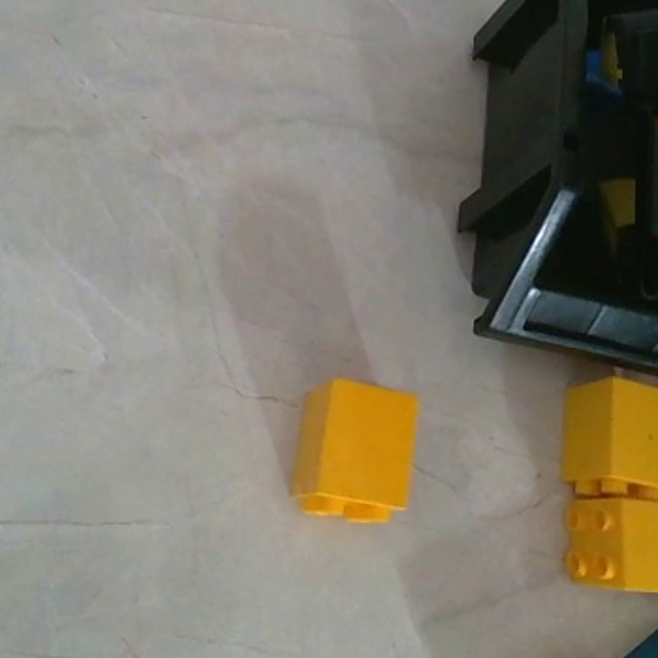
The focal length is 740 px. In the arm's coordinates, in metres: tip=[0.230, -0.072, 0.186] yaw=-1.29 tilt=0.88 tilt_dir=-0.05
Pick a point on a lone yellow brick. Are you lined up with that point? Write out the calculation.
Lone yellow brick: pixel (356, 446)
Going straight down, the gripper lands at: (158, 552)
Gap right in the picture: about 0.057 m
Gap up in the picture: about 0.032 m
Picture right, in the arm's axes = (cos(yaw), sin(yaw)) = (cos(-1.29), sin(-1.29)) = (0.277, -0.961)
Picture up, in the arm's axes = (-sin(yaw), cos(yaw)) = (0.961, 0.277)
Move = gap right * picture right + gap up * picture up = 0.057 * (0.277, -0.961) + 0.032 * (0.961, 0.277) = (0.047, -0.046) m
New position = tip + move = (0.230, -0.072) + (0.047, -0.046) = (0.277, -0.118) m
Length of the move = sqrt(0.047^2 + (-0.046)^2) = 0.066 m
Lined up (within 0.02 m)? 0.066 >= 0.02, so no
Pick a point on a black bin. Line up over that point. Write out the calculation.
Black bin: pixel (532, 173)
Going straight down, the gripper lands at: (158, 552)
Gap right in the picture: about 0.109 m
Gap up in the picture: about 0.123 m
Picture right, in the arm's axes = (cos(yaw), sin(yaw)) = (cos(-1.29), sin(-1.29)) = (0.277, -0.961)
Picture up, in the arm's axes = (-sin(yaw), cos(yaw)) = (0.961, 0.277)
Move = gap right * picture right + gap up * picture up = 0.109 * (0.277, -0.961) + 0.123 * (0.961, 0.277) = (0.148, -0.071) m
New position = tip + move = (0.230, -0.072) + (0.148, -0.071) = (0.378, -0.143) m
Length of the move = sqrt(0.148^2 + (-0.071)^2) = 0.164 m
Lined up before the move (within 0.02 m)? 0.164 >= 0.02, so no
